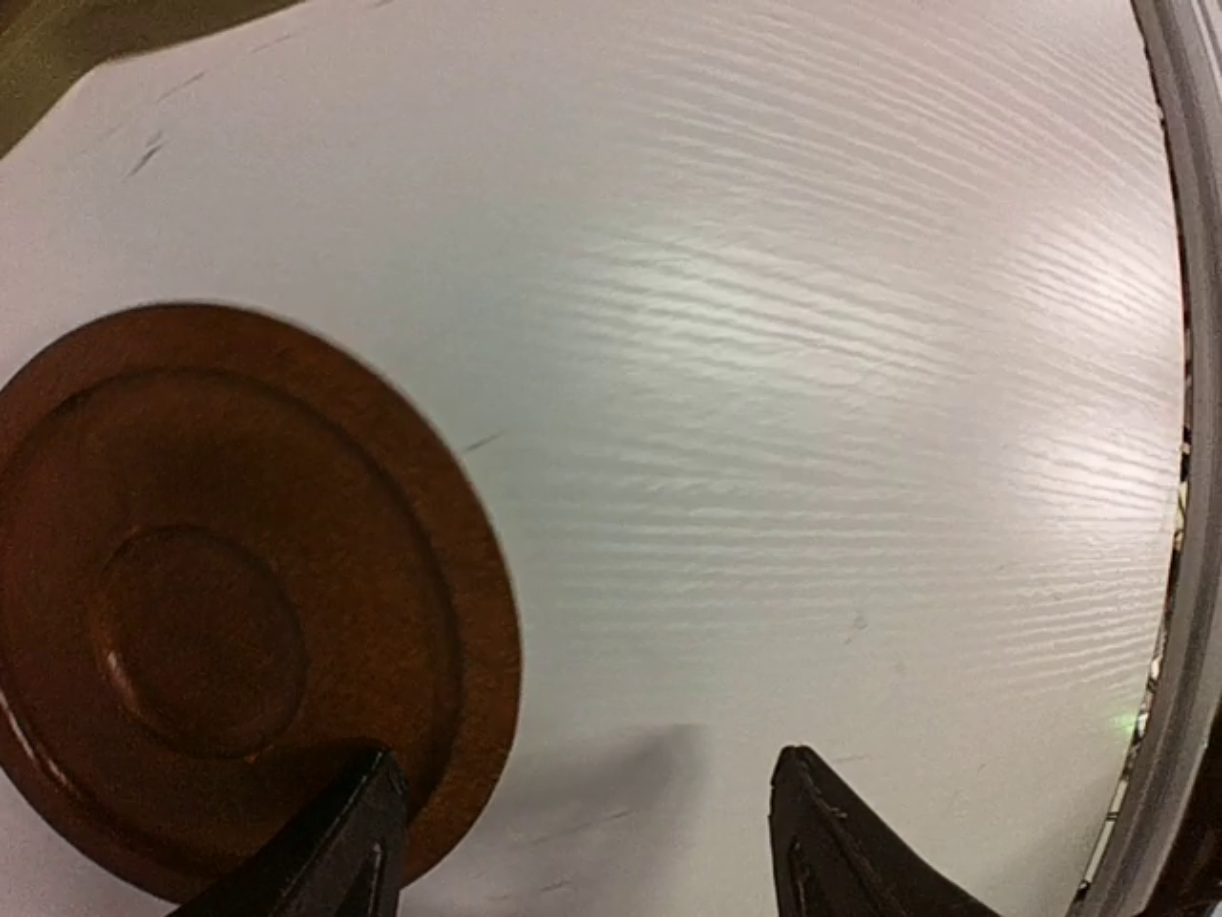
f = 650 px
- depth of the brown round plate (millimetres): 92
